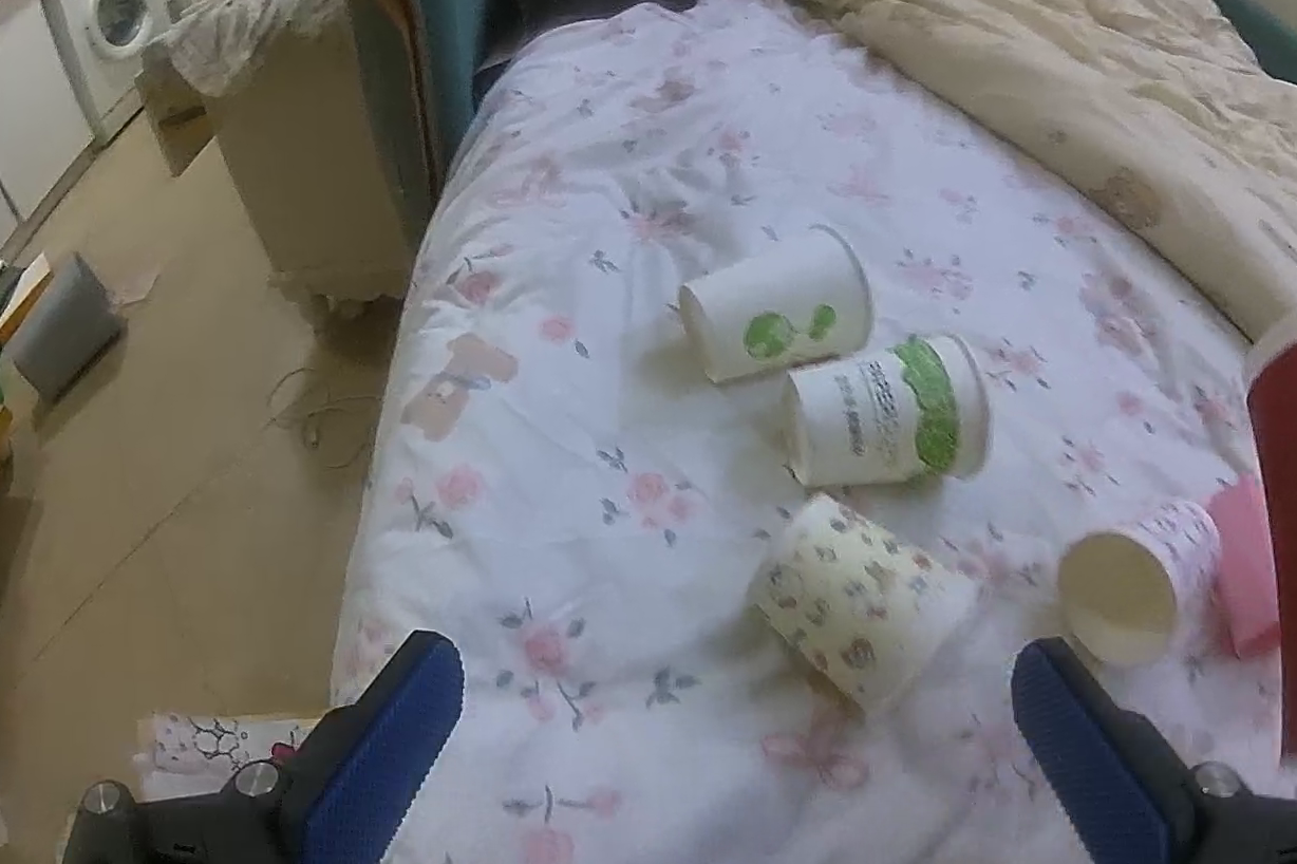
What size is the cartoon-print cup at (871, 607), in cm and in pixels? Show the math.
Real size ≈ 7.0 cm
Endpoints: (780, 534), (933, 657)
Size in the image = √((933 − 780)² + (657 − 534)²) = 196 px
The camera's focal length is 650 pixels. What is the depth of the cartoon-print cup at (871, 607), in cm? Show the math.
Distance from the camera = focal length × real size / size in the image = 650 × 7.0 / 196 = 23.2 cm
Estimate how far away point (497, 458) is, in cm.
27.5
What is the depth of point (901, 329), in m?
0.381
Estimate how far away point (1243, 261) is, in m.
0.393
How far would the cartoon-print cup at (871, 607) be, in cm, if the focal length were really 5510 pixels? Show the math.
Distance from the camera = focal length × real size / size in the image = 5510 × 7.0 / 196 = 196.8 cm
